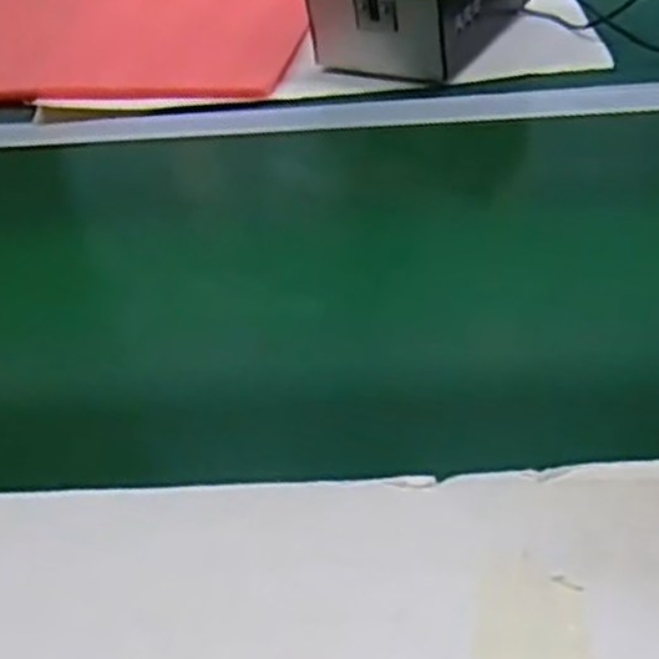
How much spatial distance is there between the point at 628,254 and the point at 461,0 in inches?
23.43

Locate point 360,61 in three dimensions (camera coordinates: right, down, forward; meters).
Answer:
(0.027, -0.225, 0.794)

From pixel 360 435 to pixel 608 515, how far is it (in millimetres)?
992

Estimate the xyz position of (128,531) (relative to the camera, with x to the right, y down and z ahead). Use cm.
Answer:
(-8.8, 8.9, 42.3)

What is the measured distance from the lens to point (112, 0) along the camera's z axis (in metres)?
1.054

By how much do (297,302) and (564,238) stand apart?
0.379 m

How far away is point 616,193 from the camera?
122.3cm

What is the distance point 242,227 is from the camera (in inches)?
50.64

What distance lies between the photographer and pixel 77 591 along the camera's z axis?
1.325ft

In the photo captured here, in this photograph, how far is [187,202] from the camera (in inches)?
51.25

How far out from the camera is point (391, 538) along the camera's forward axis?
39.4 centimetres

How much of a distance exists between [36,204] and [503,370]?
83.3 centimetres

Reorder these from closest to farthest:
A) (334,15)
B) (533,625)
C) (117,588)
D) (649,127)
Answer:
(533,625) → (117,588) → (334,15) → (649,127)

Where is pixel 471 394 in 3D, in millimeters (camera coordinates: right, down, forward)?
(202, 92, 1326)

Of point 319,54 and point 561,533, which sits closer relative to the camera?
point 561,533

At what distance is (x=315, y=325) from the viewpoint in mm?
1330

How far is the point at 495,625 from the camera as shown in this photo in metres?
0.357

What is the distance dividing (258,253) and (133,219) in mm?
201

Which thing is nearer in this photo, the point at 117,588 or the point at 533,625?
the point at 533,625

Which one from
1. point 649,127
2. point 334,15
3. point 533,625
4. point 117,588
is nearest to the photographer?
point 533,625

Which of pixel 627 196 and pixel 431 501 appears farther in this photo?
pixel 627 196

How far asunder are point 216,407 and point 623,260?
2.282 ft

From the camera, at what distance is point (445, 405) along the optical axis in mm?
1337
